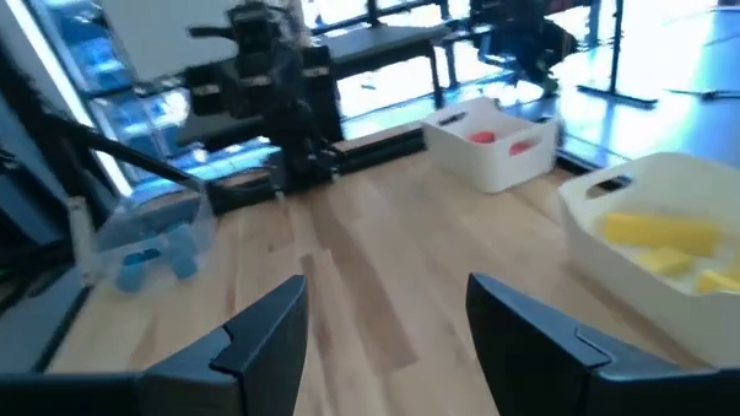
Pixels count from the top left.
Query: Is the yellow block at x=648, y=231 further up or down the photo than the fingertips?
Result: up
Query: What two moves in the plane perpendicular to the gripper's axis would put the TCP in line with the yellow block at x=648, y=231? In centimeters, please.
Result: 28.6cm right; 9.4cm down
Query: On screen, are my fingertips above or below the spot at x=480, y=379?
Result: above
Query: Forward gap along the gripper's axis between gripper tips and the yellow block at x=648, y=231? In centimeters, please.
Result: 27.6cm
